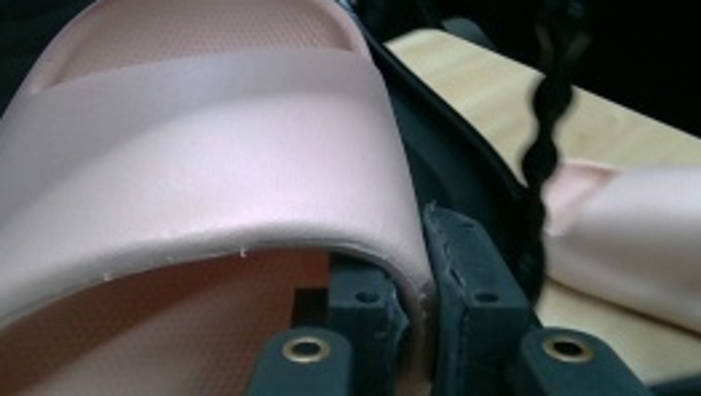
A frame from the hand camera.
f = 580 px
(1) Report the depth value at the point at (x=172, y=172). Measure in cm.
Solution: 8.7 centimeters
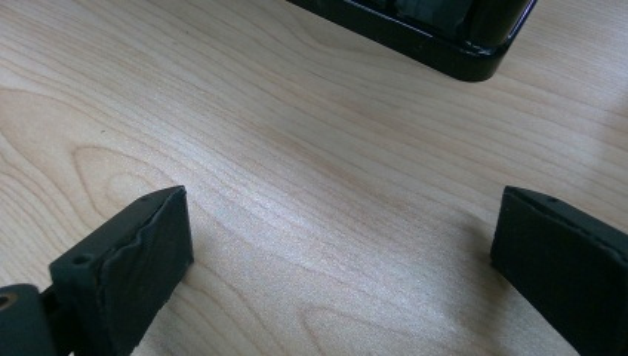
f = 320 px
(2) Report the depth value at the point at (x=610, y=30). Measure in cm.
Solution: 14.1 centimeters
